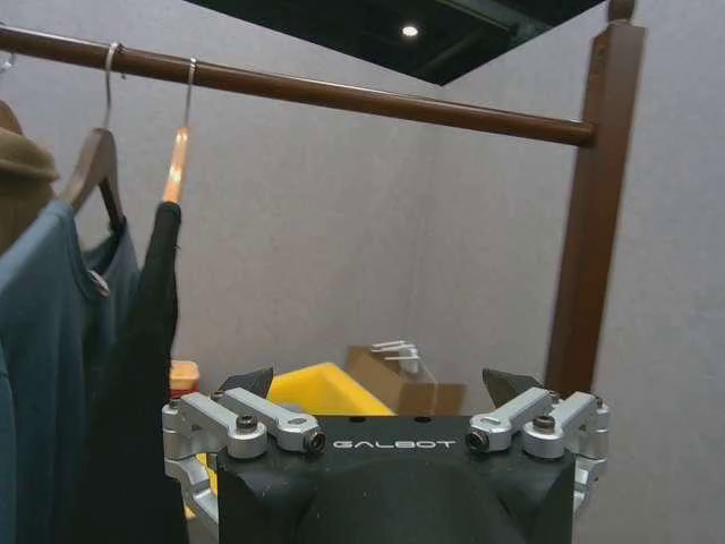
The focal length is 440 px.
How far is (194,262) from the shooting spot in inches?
43.44

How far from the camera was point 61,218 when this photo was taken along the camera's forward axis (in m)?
0.33

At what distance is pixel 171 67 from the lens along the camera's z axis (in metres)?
0.38
